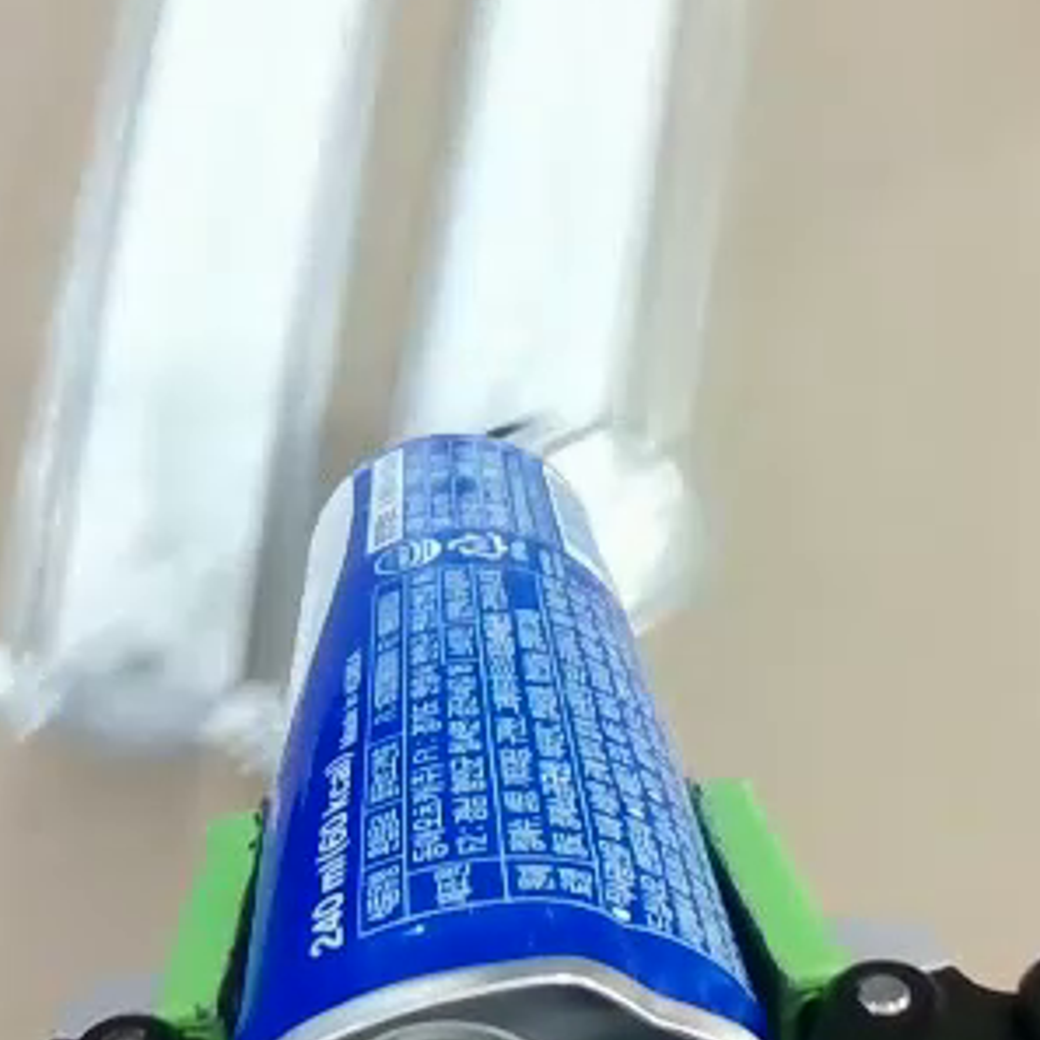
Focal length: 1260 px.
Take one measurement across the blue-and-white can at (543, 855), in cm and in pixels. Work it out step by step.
True size: about 4.6 cm
Opposite edges: (252, 873), (710, 846)
Size in the image = sqrt((710 - 252)^2 + (873 - 846)^2) = 459 px
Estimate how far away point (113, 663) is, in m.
0.423
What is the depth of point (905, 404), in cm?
47.2
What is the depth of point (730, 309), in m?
0.461
